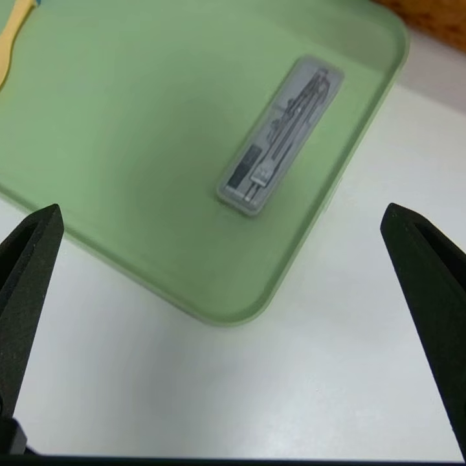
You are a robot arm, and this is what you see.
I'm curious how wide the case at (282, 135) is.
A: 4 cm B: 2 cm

A

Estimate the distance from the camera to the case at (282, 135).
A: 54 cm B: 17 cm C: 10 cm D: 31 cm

D

